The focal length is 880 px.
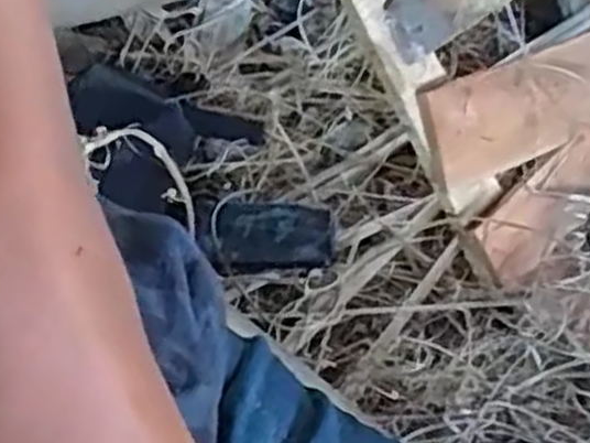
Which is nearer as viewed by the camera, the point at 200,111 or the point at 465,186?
the point at 465,186

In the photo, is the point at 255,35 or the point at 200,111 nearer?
the point at 200,111

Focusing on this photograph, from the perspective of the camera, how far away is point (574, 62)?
0.711m

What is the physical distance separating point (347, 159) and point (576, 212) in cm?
21.7

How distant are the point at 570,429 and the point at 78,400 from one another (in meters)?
0.555

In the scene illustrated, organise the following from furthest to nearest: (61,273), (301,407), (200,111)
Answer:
(200,111) > (301,407) > (61,273)

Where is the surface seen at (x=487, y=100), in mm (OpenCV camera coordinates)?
(150, -94, 692)

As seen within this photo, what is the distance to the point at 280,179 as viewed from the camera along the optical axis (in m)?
0.819

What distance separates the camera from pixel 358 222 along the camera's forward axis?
2.566ft

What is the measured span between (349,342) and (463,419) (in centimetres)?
11.6

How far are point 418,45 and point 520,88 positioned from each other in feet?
0.330

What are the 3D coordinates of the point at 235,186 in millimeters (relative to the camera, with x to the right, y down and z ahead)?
(-56, -32, 812)

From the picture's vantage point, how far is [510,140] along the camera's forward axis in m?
0.705

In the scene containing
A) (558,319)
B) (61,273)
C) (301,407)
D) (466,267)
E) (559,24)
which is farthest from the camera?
(559,24)

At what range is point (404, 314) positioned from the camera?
28.47 inches

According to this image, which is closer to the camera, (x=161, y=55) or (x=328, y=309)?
(x=328, y=309)

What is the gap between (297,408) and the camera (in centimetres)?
43.2

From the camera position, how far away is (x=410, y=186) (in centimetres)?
81.7

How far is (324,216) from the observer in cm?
78.9

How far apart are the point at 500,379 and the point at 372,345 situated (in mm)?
101

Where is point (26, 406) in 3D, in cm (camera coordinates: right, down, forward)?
(-5.9, 4.1, 19.2)

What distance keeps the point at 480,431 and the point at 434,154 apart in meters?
0.214

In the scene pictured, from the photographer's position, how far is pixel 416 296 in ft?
2.428
